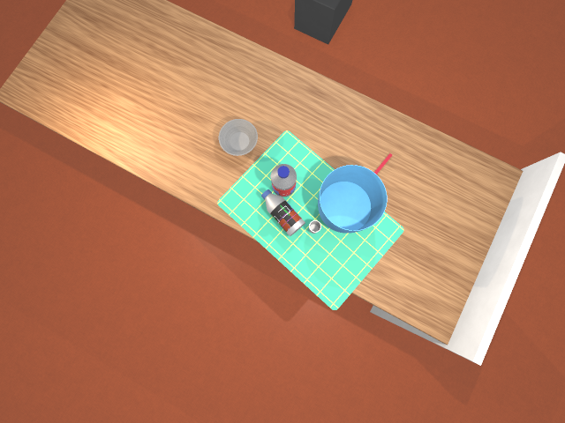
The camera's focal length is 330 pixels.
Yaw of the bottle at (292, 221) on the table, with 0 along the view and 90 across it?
37 deg
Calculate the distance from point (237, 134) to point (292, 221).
32.9 cm
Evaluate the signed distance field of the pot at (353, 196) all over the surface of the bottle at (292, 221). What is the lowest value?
4.6 cm
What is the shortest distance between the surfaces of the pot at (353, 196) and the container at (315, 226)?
1.2 cm
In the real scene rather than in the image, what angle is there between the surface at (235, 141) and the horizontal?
2 deg
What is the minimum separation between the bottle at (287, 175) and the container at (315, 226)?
10.3 cm
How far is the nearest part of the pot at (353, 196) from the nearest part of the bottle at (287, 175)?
6.9 cm
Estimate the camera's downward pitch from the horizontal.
80 deg
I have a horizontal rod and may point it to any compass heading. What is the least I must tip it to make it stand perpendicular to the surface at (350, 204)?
90 deg
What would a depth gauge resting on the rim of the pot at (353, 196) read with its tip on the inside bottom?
12.6 cm
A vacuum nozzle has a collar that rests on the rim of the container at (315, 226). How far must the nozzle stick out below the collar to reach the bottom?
4.7 cm
